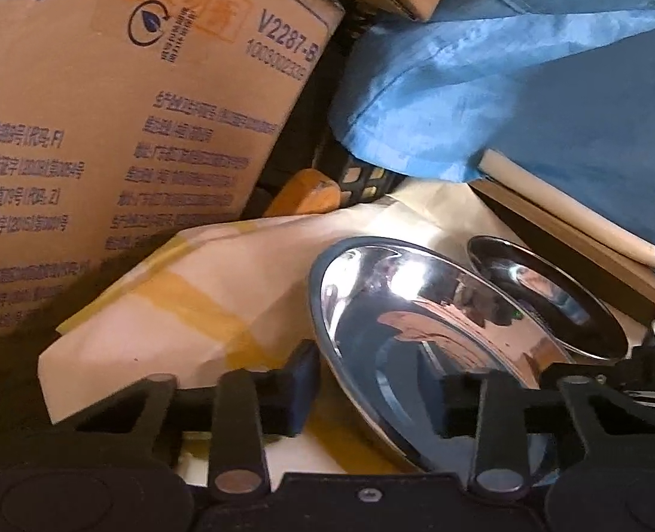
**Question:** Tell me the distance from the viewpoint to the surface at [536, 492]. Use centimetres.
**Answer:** 5.5

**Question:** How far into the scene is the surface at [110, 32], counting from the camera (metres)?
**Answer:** 0.113

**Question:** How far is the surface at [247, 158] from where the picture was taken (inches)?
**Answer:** 8.5

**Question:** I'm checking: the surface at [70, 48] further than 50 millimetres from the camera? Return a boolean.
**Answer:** true

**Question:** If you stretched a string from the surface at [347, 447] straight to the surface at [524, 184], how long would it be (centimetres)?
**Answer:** 30.8

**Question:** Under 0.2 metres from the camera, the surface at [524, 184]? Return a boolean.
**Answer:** false

